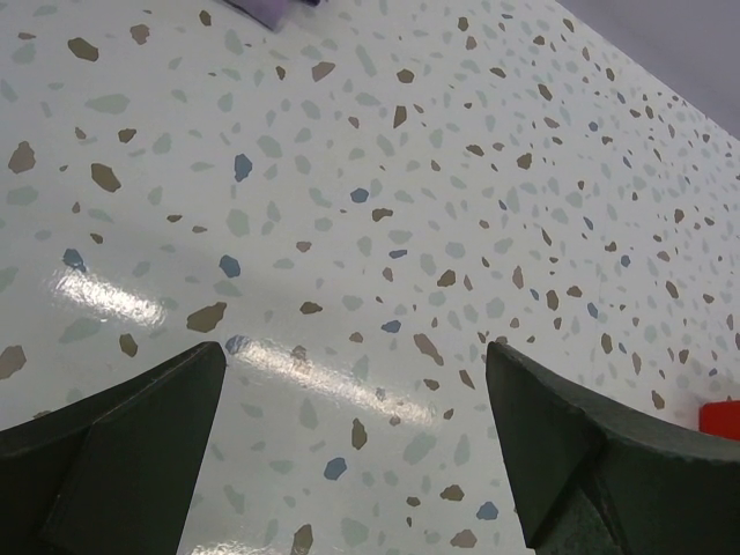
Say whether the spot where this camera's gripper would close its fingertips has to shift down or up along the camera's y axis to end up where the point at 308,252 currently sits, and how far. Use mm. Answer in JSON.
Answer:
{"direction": "up", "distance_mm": 44}

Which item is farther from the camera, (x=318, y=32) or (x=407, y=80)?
(x=407, y=80)

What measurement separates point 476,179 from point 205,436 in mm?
334

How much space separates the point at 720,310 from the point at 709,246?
78 millimetres

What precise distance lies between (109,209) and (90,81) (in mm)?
90

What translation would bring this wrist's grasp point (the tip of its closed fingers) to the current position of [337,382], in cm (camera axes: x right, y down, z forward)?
(-1.9, 4.3, 15.3)

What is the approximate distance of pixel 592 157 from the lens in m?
0.482

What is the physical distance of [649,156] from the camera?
1.731 ft

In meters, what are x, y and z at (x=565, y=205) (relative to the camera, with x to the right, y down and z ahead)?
(0.186, -0.075, 0.443)

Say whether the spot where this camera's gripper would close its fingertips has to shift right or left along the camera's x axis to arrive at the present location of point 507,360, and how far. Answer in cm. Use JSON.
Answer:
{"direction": "right", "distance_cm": 4.5}

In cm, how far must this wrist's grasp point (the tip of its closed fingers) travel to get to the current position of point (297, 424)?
15.6

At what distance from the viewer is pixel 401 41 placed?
1.350 feet

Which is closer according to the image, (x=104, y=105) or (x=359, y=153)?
(x=104, y=105)

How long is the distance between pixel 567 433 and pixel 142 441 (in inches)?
3.51

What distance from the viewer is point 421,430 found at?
0.316 metres

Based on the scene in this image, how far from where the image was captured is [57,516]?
0.071 metres

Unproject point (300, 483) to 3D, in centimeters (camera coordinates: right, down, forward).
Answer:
(-4.7, 12.4, 27.4)

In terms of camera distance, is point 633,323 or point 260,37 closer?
point 260,37

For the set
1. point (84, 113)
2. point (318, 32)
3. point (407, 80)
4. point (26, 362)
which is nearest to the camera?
point (26, 362)

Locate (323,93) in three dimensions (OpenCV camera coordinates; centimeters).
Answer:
(-4.4, -15.1, 36.0)

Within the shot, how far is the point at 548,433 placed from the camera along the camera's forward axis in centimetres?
9.7

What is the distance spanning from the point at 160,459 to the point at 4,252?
0.215m

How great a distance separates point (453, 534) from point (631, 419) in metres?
0.264

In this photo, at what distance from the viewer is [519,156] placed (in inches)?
17.10

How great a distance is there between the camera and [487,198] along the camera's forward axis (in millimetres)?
402

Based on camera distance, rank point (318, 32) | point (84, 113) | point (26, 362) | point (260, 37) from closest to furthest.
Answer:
point (26, 362) → point (84, 113) → point (260, 37) → point (318, 32)

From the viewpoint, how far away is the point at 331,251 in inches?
12.81
